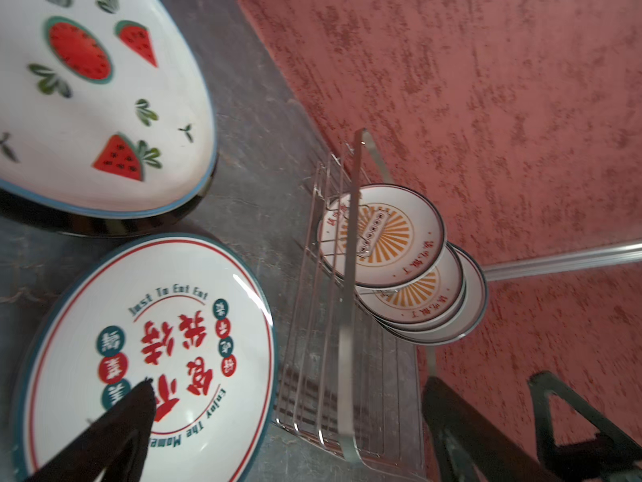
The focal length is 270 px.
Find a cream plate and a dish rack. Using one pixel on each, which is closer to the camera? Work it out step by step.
Cream plate: at (416, 307), depth ~ 43.8 cm
Dish rack: at (349, 377), depth ~ 21.5 cm
Comparison: 21.5 < 43.8
Closer: dish rack
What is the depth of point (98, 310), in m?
0.173
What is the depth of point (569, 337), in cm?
66.2
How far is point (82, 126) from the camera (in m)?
0.176
